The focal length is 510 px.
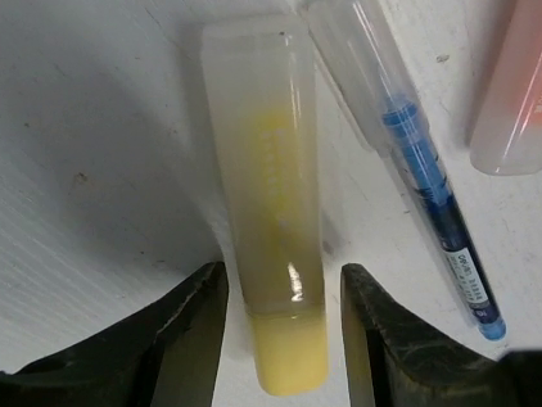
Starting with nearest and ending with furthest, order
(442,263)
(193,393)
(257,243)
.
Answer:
(193,393) → (257,243) → (442,263)

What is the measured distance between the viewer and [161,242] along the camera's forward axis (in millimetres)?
141

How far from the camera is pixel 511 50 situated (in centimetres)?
11.4

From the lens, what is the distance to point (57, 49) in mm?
107

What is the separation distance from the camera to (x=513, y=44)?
0.11 meters

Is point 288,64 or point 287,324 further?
point 287,324

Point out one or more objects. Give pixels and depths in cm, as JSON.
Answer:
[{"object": "blue pen", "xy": [425, 185], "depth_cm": 13.5}]

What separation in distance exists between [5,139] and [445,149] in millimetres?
110

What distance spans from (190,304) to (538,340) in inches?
6.53

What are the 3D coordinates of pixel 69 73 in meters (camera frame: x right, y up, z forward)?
(-0.043, 0.028, 0.110)

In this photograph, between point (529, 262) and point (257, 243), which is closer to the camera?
point (257, 243)

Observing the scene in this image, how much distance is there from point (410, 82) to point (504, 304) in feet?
0.36

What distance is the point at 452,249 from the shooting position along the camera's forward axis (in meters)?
0.15

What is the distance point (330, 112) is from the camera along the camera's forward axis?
0.12 metres

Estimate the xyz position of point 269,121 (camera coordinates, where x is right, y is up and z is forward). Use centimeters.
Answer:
(0.0, 1.8, 11.1)

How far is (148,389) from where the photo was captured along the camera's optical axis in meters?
0.07

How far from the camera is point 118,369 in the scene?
0.07m

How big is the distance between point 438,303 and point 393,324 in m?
0.09
